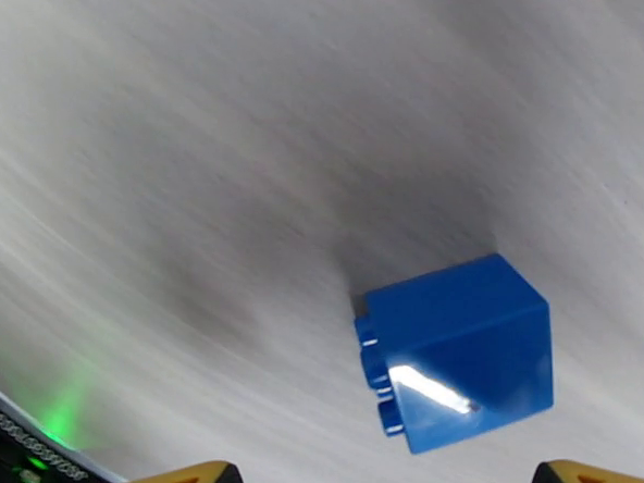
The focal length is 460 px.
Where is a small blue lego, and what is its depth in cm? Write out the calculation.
Location: (457, 338)
Endpoints: (368, 380), (550, 324)
Apparent span = sqrt((550 - 368)^2 + (380 - 324)^2) = 190 px
Physical span: about 4.4 cm
Distance = focal length * physical span / apparent span = 460 * 4.4 / 190 = 10.7 cm
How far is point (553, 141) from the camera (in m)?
0.115
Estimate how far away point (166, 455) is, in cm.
13.7
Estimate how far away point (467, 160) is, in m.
0.114
